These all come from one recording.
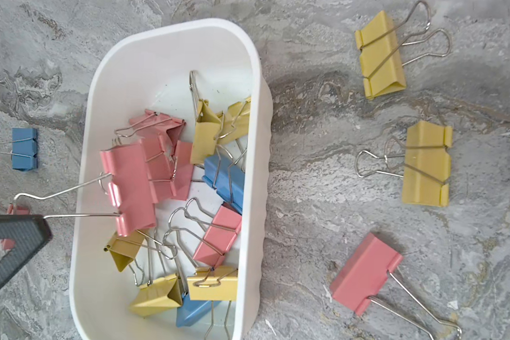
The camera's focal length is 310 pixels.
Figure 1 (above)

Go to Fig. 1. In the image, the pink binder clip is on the left.
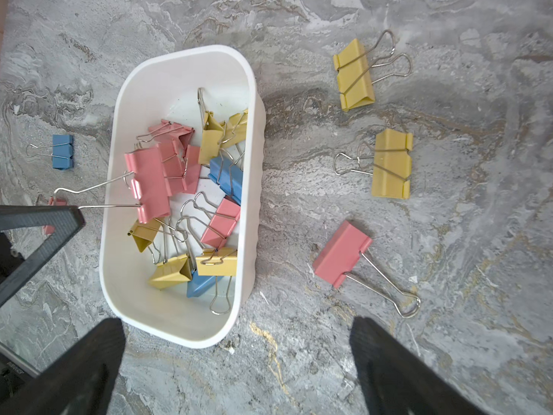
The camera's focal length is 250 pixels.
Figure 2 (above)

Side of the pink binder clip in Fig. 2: left.
